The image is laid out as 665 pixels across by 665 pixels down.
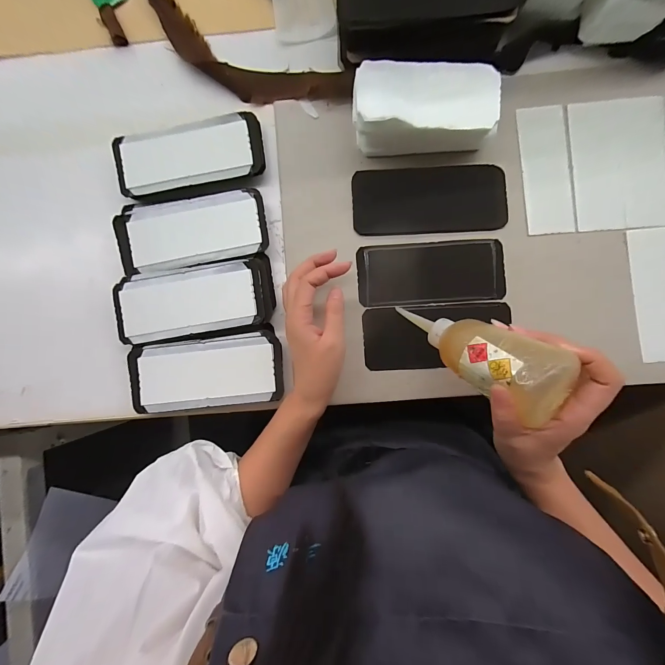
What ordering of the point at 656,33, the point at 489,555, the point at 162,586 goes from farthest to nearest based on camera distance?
the point at 656,33, the point at 162,586, the point at 489,555

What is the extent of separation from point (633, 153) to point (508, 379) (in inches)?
13.05

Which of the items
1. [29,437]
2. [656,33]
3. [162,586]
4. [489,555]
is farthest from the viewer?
[29,437]

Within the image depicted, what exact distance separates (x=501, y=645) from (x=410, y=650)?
0.152ft

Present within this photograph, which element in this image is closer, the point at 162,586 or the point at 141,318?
the point at 162,586

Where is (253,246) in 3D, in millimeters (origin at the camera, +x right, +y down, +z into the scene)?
(-89, -96, 355)

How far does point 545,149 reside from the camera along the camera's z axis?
362mm

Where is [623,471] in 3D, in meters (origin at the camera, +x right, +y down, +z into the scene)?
(0.382, 0.182, 0.418)

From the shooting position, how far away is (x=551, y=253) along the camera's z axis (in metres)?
0.355

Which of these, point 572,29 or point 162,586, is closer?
point 162,586

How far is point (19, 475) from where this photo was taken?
476 millimetres

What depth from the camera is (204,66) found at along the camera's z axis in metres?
0.373

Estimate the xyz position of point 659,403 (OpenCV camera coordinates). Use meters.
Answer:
(0.405, 0.088, 0.395)

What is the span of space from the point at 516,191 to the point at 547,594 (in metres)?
0.369

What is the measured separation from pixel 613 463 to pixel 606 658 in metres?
0.367

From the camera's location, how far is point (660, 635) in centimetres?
16.0

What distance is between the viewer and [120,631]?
21.3 cm

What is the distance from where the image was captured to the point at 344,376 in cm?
35.7

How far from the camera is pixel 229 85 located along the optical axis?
37.4 centimetres

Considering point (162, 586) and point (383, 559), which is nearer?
point (383, 559)

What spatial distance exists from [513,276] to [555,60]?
0.824 ft

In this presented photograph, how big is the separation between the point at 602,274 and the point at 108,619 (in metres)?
0.538

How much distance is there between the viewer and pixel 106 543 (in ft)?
0.879
